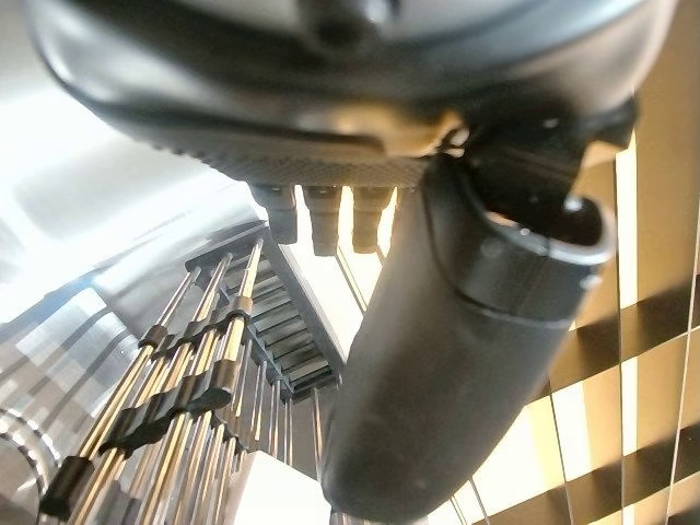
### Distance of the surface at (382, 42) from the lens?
4.4 centimeters

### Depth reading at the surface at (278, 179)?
7.7 centimeters

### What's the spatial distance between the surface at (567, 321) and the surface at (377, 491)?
6.7 centimeters

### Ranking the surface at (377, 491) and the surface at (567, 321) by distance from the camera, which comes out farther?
the surface at (377, 491)

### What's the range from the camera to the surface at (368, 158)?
6.2 centimeters

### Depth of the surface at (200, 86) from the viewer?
4.7 centimeters

